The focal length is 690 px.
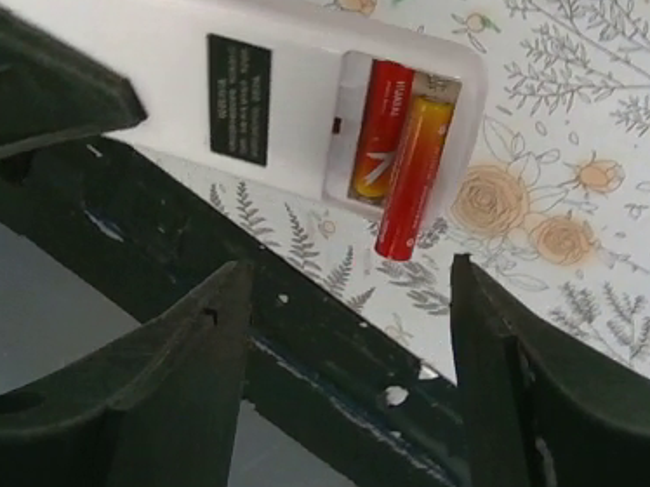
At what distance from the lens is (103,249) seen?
0.467 meters

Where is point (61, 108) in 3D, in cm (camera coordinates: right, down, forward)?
(-7.2, -3.7, 18.7)

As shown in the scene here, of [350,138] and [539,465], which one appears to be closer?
[539,465]

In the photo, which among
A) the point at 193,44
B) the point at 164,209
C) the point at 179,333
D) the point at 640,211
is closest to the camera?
the point at 179,333

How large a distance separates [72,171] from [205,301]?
36.3cm

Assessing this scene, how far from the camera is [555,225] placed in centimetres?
33.0

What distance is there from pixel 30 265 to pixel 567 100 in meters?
0.391

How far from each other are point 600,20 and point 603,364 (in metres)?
0.231

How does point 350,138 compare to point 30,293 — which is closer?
point 350,138

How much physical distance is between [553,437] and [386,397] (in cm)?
36.6

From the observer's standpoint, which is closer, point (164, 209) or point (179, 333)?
point (179, 333)

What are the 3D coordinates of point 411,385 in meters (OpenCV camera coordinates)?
(0.052, 0.085, 0.419)

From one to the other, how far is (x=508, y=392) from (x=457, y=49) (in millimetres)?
92

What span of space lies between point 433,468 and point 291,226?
18.1cm

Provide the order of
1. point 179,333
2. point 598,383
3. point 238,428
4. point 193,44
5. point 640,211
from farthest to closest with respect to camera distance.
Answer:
point 238,428 > point 640,211 > point 193,44 > point 179,333 > point 598,383

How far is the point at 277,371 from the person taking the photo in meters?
0.453

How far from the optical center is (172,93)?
0.589 feet

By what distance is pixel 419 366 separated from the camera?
0.409 m

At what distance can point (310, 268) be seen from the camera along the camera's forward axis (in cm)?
40.2

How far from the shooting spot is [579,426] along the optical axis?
0.214ft

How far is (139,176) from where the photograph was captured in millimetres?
424

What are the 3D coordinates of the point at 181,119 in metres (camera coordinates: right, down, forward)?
(-0.039, -0.034, 0.185)

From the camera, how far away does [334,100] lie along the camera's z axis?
16.6 centimetres
